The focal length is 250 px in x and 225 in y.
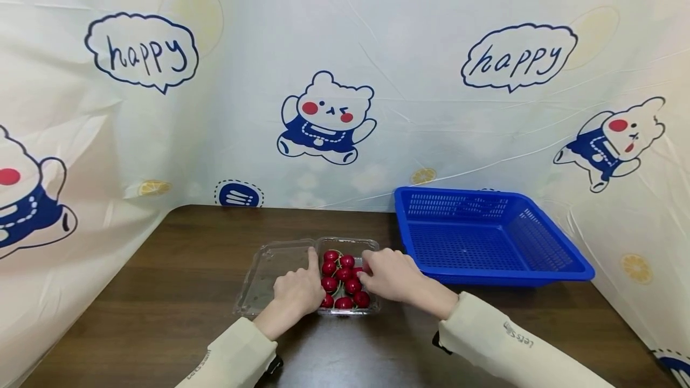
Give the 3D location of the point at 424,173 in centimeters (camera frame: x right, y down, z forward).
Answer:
(16.9, -5.4, 61.0)

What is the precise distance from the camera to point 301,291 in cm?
38.4

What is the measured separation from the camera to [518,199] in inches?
25.08

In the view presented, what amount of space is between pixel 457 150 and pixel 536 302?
382 millimetres

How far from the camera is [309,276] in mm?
421

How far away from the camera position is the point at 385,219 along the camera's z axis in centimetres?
71.5

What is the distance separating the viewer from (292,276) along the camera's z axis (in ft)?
1.38

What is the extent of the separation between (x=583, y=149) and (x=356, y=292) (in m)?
0.61

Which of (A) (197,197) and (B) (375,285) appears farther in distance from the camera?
(A) (197,197)

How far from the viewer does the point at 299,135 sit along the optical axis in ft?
1.72

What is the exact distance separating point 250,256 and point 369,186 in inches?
12.90

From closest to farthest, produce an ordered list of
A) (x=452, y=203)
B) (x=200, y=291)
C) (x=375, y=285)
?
(x=375, y=285) < (x=200, y=291) < (x=452, y=203)

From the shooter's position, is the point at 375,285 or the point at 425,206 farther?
the point at 425,206

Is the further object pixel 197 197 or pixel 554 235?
pixel 197 197

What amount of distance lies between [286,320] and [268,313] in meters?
0.03

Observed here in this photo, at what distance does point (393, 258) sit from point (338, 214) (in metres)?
0.36

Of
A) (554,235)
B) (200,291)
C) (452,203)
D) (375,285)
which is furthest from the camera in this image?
(452,203)

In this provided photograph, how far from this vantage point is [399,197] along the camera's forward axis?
0.59 metres

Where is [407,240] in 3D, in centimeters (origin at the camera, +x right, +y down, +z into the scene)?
(10.1, 9.9, 48.6)

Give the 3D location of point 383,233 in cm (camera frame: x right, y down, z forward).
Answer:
(7.5, 11.4, 65.3)

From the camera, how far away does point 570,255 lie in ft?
1.65

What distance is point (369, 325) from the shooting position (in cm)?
44.4

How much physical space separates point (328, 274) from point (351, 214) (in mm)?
243
